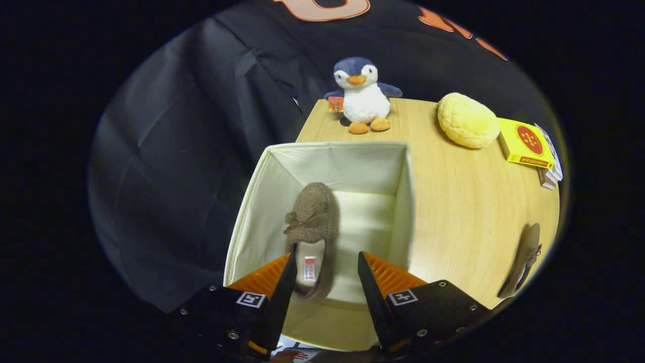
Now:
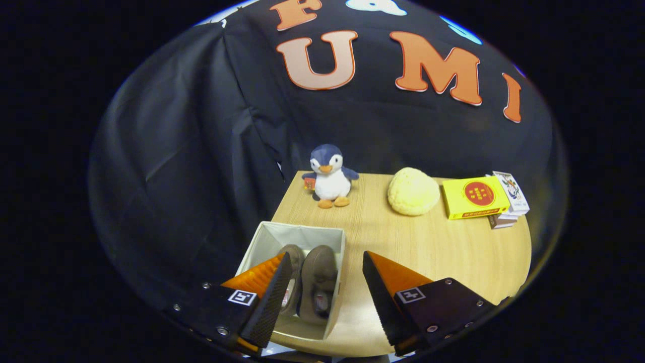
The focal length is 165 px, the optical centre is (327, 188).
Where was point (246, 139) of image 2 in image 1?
[252, 78]
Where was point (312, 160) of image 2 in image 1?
[337, 72]
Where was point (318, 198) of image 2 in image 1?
[349, 122]
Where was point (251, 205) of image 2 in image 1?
hidden
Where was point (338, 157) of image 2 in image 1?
[372, 68]
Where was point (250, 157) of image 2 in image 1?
[259, 96]
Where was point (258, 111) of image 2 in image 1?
[262, 51]
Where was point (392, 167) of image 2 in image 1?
[432, 95]
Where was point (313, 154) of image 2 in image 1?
[338, 66]
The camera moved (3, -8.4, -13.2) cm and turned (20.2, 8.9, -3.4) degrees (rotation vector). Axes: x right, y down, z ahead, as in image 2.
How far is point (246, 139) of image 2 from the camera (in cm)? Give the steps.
Match in image 1: (252, 78)
Lens distortion: too large to triangulate
Depth ≈ 76.6 cm
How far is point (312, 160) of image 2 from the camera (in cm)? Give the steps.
Match in image 1: (337, 72)
Lens distortion: too large to triangulate
Depth ≈ 49.8 cm
